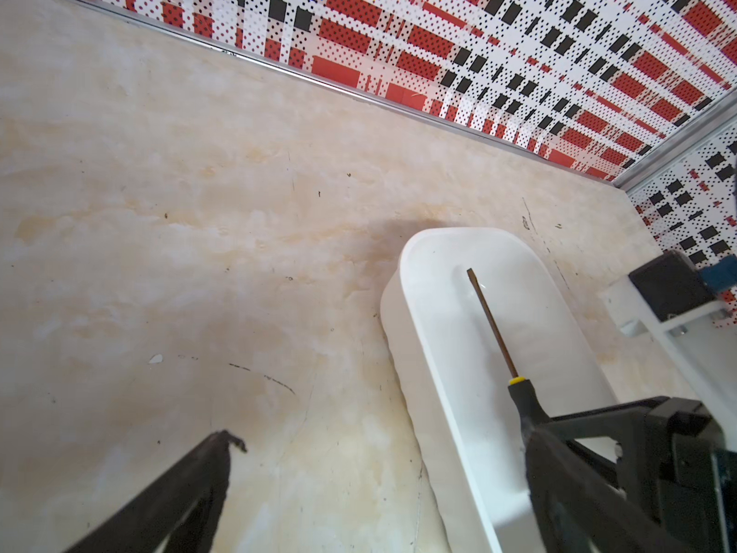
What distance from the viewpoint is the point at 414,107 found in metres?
0.494

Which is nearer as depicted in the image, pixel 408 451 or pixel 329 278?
pixel 408 451

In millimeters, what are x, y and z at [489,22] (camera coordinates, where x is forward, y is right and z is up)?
(409, 163, 318)

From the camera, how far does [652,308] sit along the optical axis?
170mm

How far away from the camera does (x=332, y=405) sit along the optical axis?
21.9 cm

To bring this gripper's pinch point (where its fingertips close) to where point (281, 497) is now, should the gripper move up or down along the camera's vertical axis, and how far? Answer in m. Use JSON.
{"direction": "down", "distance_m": 0.071}

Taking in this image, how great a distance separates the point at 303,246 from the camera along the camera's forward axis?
0.271 metres

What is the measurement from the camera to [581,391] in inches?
10.11

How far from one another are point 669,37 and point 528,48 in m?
0.219

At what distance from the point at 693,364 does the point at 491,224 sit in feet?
0.875

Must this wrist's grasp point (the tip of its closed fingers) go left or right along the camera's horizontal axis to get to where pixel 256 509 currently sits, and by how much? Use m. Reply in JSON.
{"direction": "left", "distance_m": 0.064}

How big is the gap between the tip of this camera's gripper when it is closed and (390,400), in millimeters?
149

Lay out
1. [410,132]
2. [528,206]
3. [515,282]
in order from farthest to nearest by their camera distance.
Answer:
1. [528,206]
2. [410,132]
3. [515,282]

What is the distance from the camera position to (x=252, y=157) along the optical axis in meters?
0.294

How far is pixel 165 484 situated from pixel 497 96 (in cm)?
59.7

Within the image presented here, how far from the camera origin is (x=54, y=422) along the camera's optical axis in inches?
6.35

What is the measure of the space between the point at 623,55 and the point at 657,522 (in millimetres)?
594

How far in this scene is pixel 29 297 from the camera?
18.1cm

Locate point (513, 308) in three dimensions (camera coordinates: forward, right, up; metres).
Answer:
(0.308, 0.146, -0.030)

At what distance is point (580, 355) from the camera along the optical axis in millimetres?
257

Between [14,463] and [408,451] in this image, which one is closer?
[14,463]

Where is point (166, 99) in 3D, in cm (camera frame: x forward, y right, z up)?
(28.5, -18.4, 15.2)

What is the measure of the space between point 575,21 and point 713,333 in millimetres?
455

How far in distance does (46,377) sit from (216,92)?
26.8 cm

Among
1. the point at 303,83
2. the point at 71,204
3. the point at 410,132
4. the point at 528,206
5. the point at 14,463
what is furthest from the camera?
the point at 528,206

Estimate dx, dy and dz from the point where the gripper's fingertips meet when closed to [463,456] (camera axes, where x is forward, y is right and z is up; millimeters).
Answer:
(73, 51, -41)

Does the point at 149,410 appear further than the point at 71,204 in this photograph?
No
